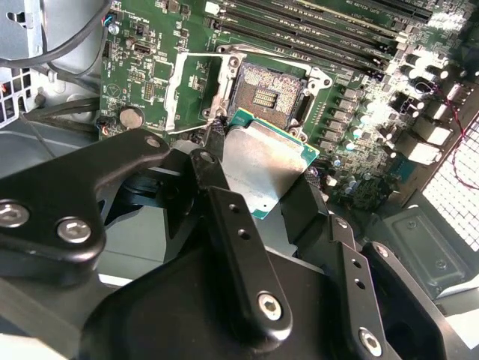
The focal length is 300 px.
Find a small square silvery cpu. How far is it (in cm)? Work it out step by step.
Position in the image: (261, 164)
Edges: (228, 133), (290, 186)
Apparent span = sqrt((290 - 228)**2 + (186 - 133)**2) = 82 px
True span ~ 4.1 cm
Distance from the camera = focal length * true span / apparent span = 300 * 4.1 / 82 = 15.0 cm
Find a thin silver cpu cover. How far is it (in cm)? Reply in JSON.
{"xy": [174, 90], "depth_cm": 26.1}
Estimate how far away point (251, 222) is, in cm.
8.7
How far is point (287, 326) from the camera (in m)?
0.061
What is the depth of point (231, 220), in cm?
8.4
